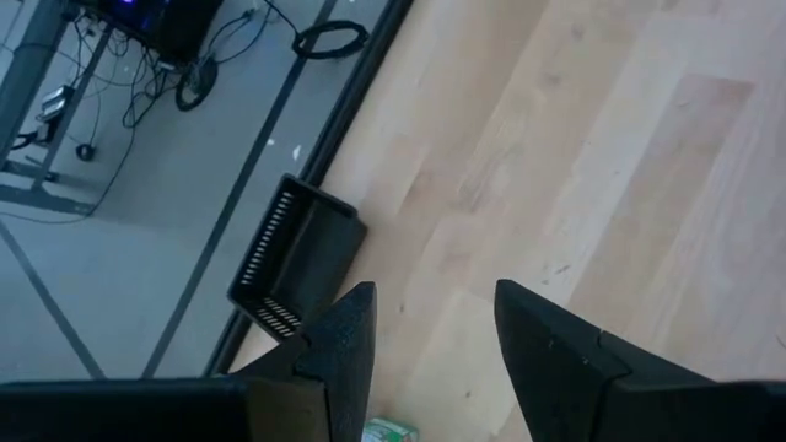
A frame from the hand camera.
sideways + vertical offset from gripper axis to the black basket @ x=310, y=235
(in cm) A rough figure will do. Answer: Left: 11 cm and down: 11 cm.
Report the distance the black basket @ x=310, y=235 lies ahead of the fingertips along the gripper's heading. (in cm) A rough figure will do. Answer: Roughly 34 cm.
